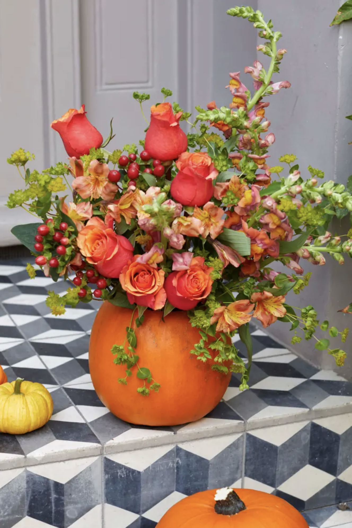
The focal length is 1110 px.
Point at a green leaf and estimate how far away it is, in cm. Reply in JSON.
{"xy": [246, 342], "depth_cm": 179.3}
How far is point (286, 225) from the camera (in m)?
1.667
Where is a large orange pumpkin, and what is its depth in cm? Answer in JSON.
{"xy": [163, 365], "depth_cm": 175.5}
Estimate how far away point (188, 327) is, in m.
1.765
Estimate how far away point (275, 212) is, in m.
1.636
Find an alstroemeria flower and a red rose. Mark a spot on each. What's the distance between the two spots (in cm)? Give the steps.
Alstroemeria flower: pixel (95, 183), depth ≈ 166.5 cm
Red rose: pixel (104, 248), depth ≈ 164.2 cm
Difference across the image ≈ 10.0 cm
Depth difference = 166.5 - 164.2 = 2.3 cm
Distance = √(difference across the image² + depth difference²) = √(10.0² + 2.3²) = 10.3 cm
